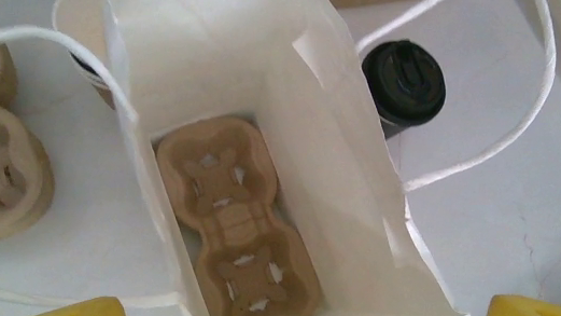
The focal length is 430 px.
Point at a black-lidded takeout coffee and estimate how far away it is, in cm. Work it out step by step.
Position in the image: (404, 86)
Edges: (391, 41), (421, 123)
Size in pixels = sqrt((421 - 391)^2 + (123 - 41)^2) = 87 px
Real size: about 8.4 cm
Distance = focal length * real size / size in pixels = 430 * 8.4 / 87 = 41.5 cm
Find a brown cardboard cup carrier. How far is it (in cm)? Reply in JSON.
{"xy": [236, 227], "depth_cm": 39.4}
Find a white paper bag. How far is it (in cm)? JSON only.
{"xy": [277, 173], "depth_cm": 42.0}
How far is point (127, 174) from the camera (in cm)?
43.1
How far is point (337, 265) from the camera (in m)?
0.34
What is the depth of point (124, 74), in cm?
19.5
